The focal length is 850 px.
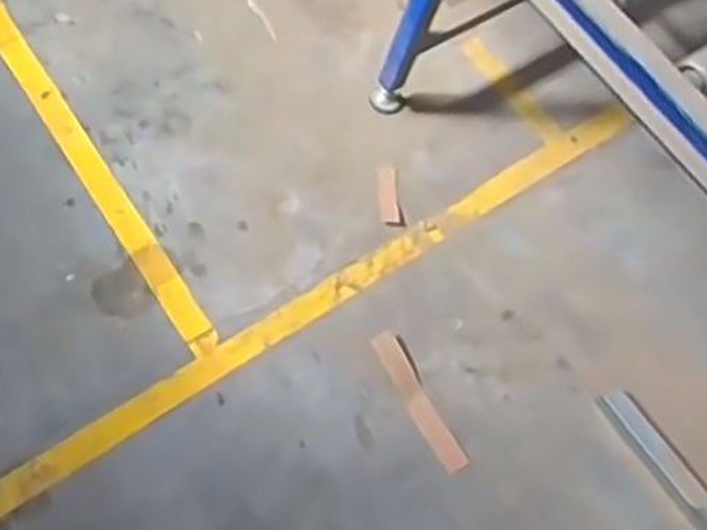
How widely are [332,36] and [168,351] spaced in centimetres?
81.3

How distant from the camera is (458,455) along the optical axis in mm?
1581

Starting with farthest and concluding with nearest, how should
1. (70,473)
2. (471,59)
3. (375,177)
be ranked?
(471,59) → (375,177) → (70,473)

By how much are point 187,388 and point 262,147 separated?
53.0 cm

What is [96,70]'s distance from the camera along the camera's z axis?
1654mm

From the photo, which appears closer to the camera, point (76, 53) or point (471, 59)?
point (76, 53)

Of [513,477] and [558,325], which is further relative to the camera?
[558,325]

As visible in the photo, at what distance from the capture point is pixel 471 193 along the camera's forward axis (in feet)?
5.683

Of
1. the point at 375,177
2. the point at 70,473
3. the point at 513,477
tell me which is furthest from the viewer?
the point at 375,177

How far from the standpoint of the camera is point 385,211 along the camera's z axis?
1726 mm

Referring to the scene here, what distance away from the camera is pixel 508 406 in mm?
1626

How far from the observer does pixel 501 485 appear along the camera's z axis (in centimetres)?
157.6

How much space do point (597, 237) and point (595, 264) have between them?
0.053m

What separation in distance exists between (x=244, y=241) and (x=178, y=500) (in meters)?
0.493

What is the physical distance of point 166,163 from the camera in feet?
5.421

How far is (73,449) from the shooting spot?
56.17 inches

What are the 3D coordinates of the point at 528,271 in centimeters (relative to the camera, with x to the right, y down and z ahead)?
(33.3, 0.9, 170.7)

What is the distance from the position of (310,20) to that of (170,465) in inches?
40.21

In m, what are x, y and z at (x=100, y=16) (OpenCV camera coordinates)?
(-0.536, -0.526, 1.709)

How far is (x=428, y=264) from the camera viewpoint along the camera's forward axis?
1698 millimetres

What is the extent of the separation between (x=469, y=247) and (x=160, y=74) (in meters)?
0.719

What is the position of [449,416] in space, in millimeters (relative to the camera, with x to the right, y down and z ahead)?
(168, 272, 1602)

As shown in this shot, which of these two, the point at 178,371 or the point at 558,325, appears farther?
the point at 558,325
